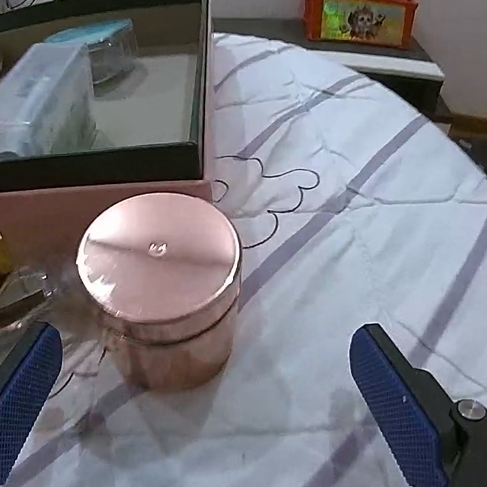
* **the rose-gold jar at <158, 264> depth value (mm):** 104
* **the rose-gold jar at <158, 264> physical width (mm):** 38
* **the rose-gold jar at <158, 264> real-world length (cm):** 6
